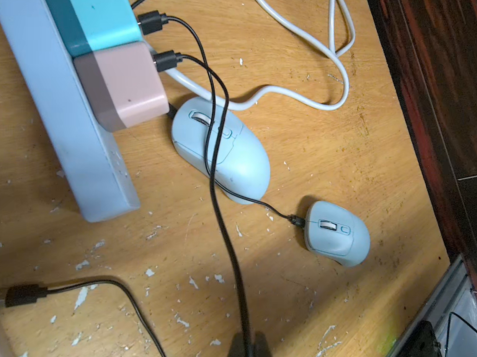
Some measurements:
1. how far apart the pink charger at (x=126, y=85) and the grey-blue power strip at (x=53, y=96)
39 millimetres.
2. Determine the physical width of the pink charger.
44 millimetres.
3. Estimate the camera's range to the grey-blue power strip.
145 millimetres.
